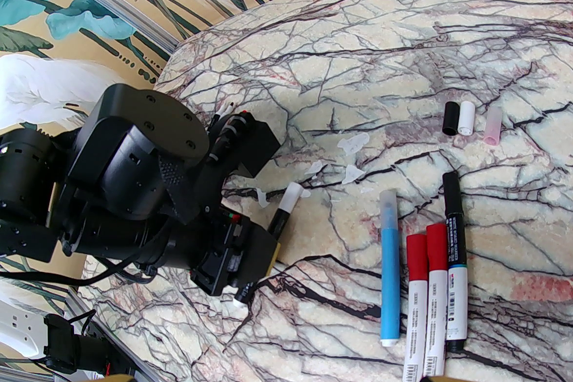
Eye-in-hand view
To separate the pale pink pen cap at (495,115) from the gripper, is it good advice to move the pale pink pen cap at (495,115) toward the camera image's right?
yes
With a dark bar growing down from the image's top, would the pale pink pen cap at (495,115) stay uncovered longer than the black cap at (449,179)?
no
